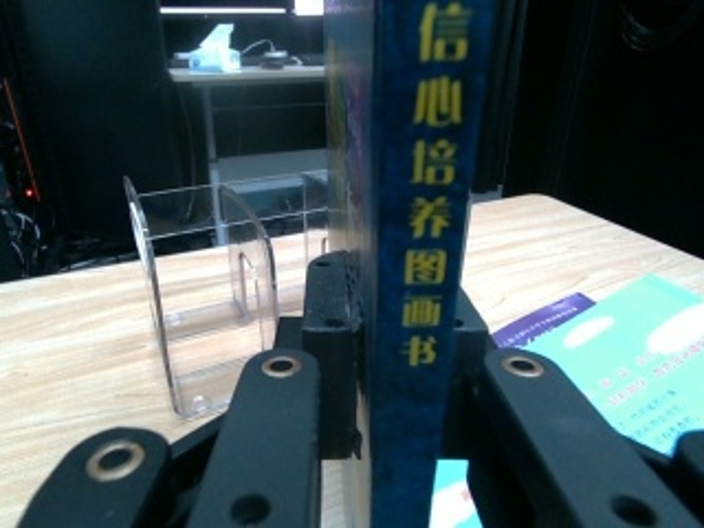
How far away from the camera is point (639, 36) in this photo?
1380 mm

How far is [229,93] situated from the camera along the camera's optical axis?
1.841m

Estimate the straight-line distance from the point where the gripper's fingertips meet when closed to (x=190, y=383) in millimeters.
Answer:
296

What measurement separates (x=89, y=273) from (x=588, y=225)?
2.108 feet

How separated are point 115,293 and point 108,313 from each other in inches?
1.51

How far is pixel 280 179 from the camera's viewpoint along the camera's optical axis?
1.440ft

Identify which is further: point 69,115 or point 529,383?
point 69,115

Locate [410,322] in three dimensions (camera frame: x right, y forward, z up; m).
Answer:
(0.007, 0.062, -0.008)

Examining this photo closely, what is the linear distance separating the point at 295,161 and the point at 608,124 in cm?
116.5

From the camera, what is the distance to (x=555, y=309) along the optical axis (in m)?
0.388

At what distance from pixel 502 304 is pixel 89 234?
183.3 centimetres

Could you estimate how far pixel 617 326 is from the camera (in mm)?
348

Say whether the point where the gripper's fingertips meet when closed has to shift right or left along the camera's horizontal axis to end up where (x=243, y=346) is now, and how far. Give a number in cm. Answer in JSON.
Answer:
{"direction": "left", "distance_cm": 9.9}

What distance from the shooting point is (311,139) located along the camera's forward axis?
208.8 cm

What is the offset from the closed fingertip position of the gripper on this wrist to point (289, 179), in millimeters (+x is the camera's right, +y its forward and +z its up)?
(-62, 328, 86)

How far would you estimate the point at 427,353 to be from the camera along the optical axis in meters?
0.064

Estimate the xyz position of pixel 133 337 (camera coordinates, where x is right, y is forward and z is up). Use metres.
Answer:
(-0.198, 0.419, -0.066)

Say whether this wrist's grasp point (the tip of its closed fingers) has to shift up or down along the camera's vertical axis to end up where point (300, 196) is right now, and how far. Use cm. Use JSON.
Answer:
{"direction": "up", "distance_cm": 7.1}

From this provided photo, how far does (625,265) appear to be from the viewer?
0.573 meters

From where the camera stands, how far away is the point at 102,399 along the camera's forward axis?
13.81 inches

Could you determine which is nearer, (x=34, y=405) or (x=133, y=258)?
(x=34, y=405)

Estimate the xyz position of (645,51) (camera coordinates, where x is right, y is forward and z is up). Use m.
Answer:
(0.818, 1.372, 0.594)

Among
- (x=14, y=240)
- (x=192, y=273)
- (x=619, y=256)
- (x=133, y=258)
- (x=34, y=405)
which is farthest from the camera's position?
(x=133, y=258)

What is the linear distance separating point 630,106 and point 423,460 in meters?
1.661

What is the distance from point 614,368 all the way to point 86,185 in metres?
1.893

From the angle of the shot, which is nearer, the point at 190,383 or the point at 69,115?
the point at 190,383

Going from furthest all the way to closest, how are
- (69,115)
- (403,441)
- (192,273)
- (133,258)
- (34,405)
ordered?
(133,258) > (69,115) > (192,273) > (34,405) > (403,441)
